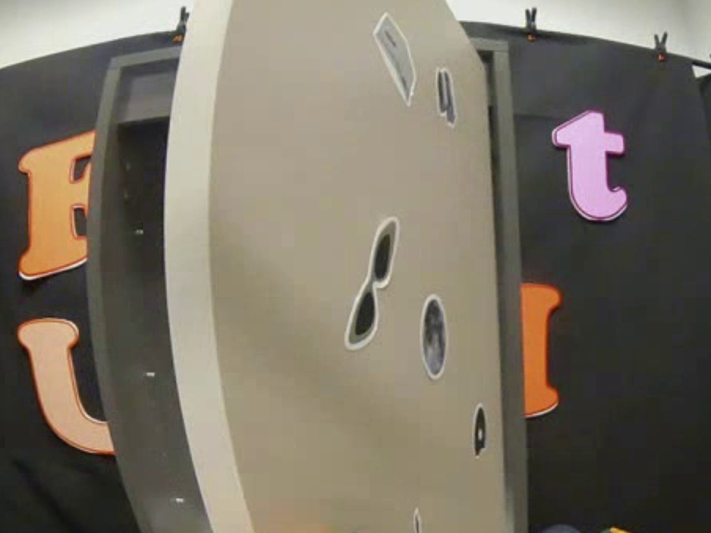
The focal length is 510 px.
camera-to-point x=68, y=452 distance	77 cm.
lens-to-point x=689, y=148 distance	95 cm.
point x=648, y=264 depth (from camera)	92 cm.
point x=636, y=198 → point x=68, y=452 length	122 cm.
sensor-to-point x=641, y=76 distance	96 cm.
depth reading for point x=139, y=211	48 cm.
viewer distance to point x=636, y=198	93 cm.
